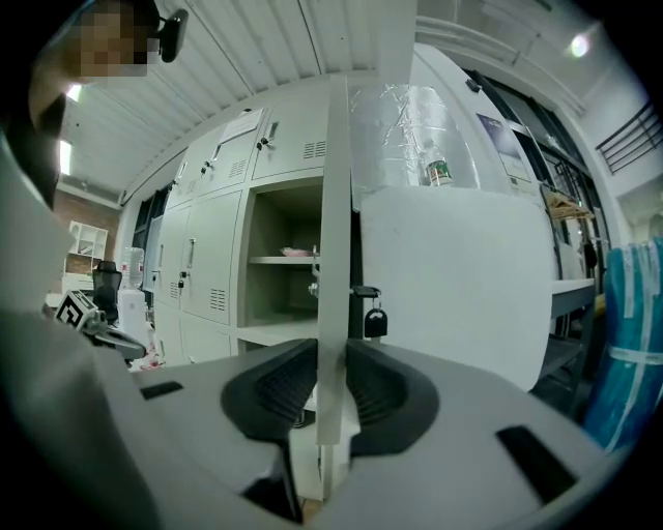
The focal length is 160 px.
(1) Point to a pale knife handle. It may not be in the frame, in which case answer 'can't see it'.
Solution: can't see it
(2) What's the range from the camera to the surface at 404,253 in cm? Roughly is fine.
Solution: 26 centimetres
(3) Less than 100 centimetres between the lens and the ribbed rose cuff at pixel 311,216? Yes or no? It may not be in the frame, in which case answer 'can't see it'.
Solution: can't see it
(4) Give me the direct distance from the locker door at pixel 335,206 to the surface at 335,392. (in cm) Roughly is fine. It may not be in the frame, in which case answer 'can't see it'.
Solution: 15 centimetres
